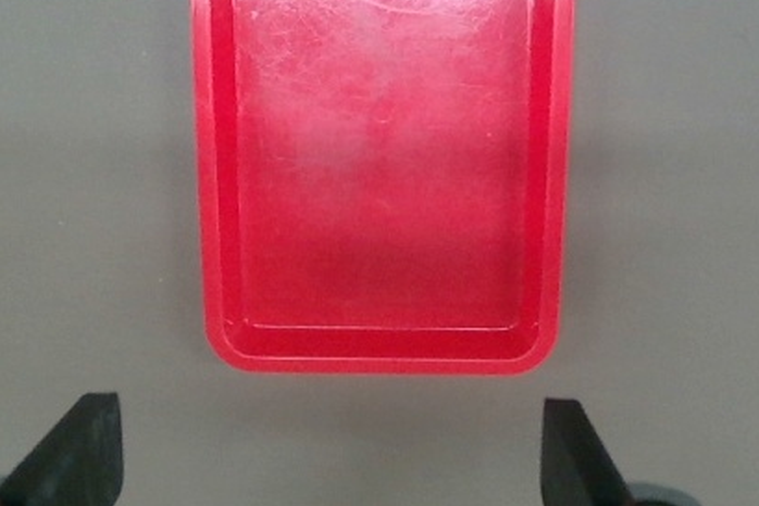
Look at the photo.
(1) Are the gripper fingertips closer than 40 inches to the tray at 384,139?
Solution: Yes
